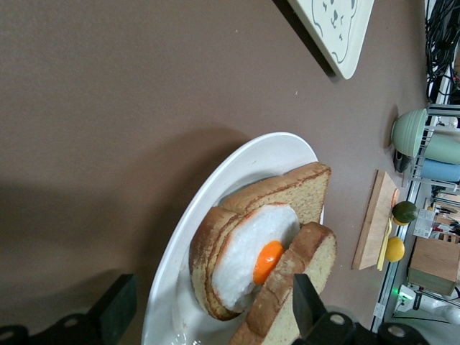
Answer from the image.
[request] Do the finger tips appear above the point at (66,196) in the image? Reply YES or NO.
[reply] NO
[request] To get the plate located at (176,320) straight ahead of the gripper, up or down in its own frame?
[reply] down
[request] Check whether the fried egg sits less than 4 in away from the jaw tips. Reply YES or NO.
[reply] YES
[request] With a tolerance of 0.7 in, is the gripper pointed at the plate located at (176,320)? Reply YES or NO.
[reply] NO
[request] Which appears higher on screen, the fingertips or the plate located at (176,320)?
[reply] the fingertips
